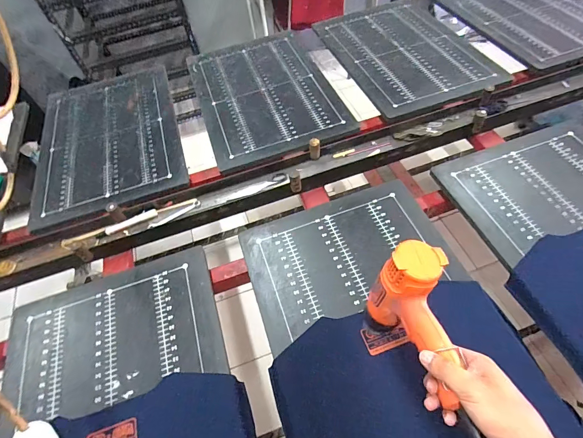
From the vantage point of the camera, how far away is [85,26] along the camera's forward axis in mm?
1993

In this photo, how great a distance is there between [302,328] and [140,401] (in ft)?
1.008

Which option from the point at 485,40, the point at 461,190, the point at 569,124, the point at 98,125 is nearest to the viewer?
the point at 461,190

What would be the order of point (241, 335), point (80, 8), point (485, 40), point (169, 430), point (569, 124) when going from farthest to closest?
point (80, 8) → point (241, 335) → point (485, 40) → point (569, 124) → point (169, 430)

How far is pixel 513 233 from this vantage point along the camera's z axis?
68.4 cm

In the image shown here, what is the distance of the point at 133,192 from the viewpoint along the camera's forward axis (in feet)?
2.801

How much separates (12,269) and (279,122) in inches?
29.51

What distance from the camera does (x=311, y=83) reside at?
104.3 centimetres

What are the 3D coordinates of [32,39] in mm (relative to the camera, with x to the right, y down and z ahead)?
(-1696, -1171, 2169)

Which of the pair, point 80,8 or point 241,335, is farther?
point 80,8

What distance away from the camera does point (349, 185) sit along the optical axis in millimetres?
1878

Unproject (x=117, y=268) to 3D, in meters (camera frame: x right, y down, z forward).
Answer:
(-0.396, 0.112, 0.755)

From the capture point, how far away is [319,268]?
678 mm

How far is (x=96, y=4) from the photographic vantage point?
6.813 feet

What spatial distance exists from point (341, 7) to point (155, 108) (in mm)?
1569

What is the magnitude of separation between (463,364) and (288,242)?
1.387 feet

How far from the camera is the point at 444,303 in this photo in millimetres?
646

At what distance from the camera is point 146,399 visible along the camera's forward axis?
57.4 cm

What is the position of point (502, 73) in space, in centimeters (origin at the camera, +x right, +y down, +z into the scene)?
(64.5, -44.4, 101.4)

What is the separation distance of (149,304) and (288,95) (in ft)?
2.349

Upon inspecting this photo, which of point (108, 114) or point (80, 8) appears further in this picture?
point (80, 8)

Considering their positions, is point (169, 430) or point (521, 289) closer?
point (169, 430)

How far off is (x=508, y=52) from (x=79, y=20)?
2.246 m
